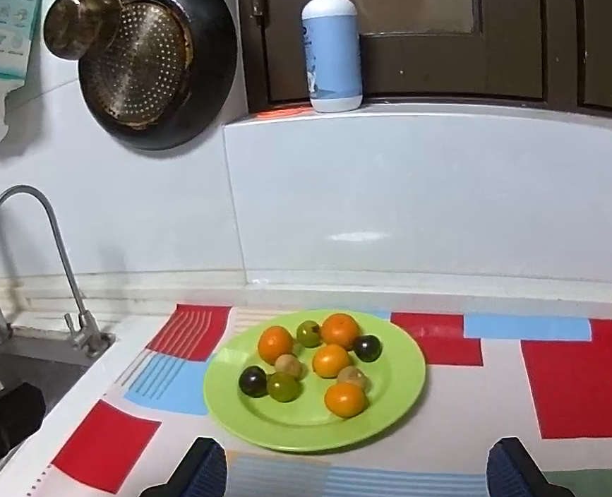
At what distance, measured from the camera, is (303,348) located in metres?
0.465

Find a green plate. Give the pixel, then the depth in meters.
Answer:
(392,403), 0.354 meters

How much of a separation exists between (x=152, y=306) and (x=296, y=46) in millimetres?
398

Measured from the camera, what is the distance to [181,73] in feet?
1.401

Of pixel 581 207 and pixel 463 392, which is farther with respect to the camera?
pixel 581 207

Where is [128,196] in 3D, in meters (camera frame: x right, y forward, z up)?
(-0.240, 0.556, 0.077)

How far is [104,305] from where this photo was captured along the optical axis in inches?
24.54

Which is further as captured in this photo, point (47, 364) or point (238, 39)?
point (47, 364)

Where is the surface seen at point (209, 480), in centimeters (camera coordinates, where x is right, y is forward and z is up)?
(-2.5, 9.4, -5.6)

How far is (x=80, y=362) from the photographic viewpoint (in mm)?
534

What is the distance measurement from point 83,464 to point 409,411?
1.020ft

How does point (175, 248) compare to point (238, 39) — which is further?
point (175, 248)

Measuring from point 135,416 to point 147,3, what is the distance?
0.434 metres

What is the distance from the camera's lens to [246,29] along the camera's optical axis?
1.622 ft

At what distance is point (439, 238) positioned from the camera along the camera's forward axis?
0.468m

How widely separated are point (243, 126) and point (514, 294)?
360 mm

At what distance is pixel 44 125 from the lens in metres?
0.548

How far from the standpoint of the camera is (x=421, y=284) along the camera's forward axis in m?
0.490
